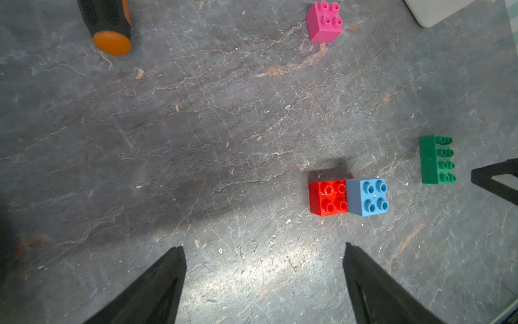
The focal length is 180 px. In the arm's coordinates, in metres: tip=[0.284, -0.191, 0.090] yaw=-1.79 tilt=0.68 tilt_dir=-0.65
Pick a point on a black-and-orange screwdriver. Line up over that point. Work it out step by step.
Black-and-orange screwdriver: pixel (105, 15)
Spot straight below the gripper: (234, 228)
Error right in the picture ≈ -0.099 m
Error up in the picture ≈ 0.147 m
Picture right, in the arm's axes = (cos(yaw), sin(yaw)) = (cos(-1.79), sin(-1.79)) = (-0.217, -0.976)
Picture up, in the arm's axes = (-sin(yaw), cos(yaw)) = (0.976, -0.217)
Move = error right * picture right + error up * picture up = -0.099 * (-0.217, -0.976) + 0.147 * (0.976, -0.217) = (0.165, 0.065) m
Target = tip + move = (0.284, -0.191) + (0.165, 0.065) = (0.449, -0.126) m
Distance to move = sqrt(0.165^2 + 0.065^2) = 0.177 m
Lined up before the move (within 0.02 m)? 0.177 >= 0.02, so no
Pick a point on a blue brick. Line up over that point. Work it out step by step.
Blue brick: pixel (367, 203)
Spot straight below the gripper: (234, 228)
Error right in the picture ≈ 0.118 m
Error up in the picture ≈ 0.021 m
Picture right, in the arm's axes = (cos(yaw), sin(yaw)) = (cos(-1.79), sin(-1.79)) = (-0.217, -0.976)
Picture up, in the arm's axes = (-sin(yaw), cos(yaw)) = (0.976, -0.217)
Move = error right * picture right + error up * picture up = 0.118 * (-0.217, -0.976) + 0.021 * (0.976, -0.217) = (-0.005, -0.120) m
Target = tip + move = (0.284, -0.191) + (-0.005, -0.120) = (0.279, -0.311) m
Distance to move = sqrt((-0.005)^2 + (-0.120)^2) = 0.120 m
Lined up before the move (within 0.02 m)? 0.120 >= 0.02, so no
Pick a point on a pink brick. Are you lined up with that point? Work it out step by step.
Pink brick: pixel (322, 18)
Spot straight below the gripper: (234, 228)
Error right in the picture ≈ 0.088 m
Error up in the picture ≈ 0.205 m
Picture right, in the arm's axes = (cos(yaw), sin(yaw)) = (cos(-1.79), sin(-1.79)) = (-0.217, -0.976)
Picture up, in the arm's axes = (-sin(yaw), cos(yaw)) = (0.976, -0.217)
Move = error right * picture right + error up * picture up = 0.088 * (-0.217, -0.976) + 0.205 * (0.976, -0.217) = (0.181, -0.130) m
Target = tip + move = (0.284, -0.191) + (0.181, -0.130) = (0.465, -0.321) m
Distance to move = sqrt(0.181^2 + (-0.130)^2) = 0.223 m
Lined up (within 0.02 m)? 0.223 >= 0.02, so no
